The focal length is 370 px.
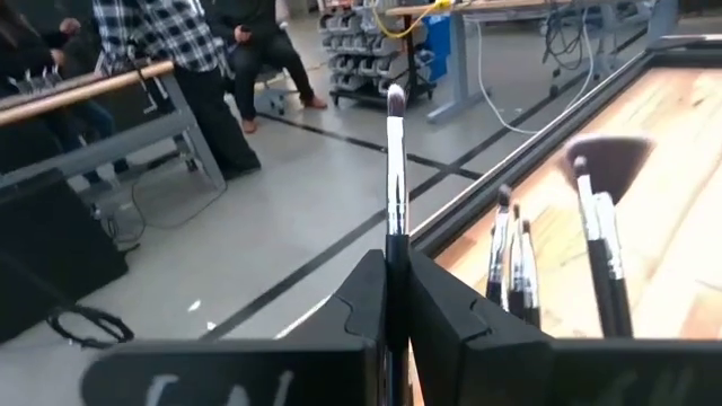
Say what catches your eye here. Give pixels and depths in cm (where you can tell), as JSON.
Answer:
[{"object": "slim dark brush", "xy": [394, 169]}, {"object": "fan brush", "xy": [606, 158], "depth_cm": 16.5}]

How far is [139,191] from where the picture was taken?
2626 millimetres

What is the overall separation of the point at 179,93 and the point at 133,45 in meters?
0.356

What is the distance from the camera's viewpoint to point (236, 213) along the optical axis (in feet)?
6.903

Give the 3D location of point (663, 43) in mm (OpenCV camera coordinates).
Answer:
(472, -256, 569)

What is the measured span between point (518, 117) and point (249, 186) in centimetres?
180.9

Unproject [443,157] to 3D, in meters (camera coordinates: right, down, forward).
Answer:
(0.474, -0.290, 2.172)

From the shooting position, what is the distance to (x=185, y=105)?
7.255 feet

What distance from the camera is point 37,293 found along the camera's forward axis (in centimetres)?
161.6

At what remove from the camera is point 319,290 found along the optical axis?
4.790ft

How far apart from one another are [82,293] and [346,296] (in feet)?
7.050

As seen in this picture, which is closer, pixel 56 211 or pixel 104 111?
pixel 56 211

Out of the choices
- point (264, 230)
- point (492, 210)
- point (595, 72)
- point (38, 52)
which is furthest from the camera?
point (595, 72)

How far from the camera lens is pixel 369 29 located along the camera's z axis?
2596 mm

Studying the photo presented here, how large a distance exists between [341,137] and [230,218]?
3.503ft

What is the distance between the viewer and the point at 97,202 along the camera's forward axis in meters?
2.394

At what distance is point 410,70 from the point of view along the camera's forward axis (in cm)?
284.3

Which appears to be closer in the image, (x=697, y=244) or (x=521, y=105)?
(x=697, y=244)
